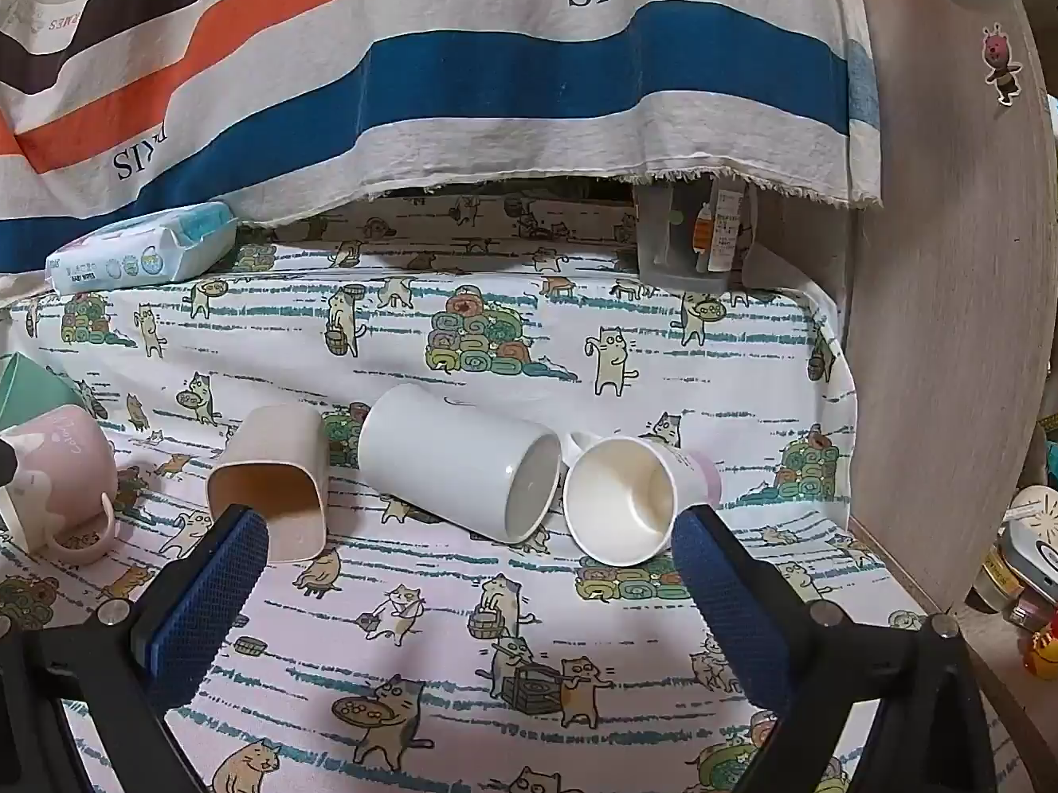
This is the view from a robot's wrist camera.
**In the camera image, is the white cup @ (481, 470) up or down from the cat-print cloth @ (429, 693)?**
up

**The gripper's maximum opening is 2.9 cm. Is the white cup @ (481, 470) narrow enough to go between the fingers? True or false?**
false

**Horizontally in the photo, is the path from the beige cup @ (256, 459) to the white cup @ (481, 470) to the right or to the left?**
right

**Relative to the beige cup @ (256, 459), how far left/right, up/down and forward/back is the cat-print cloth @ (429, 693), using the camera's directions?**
right by 10 cm, down by 9 cm, back by 7 cm

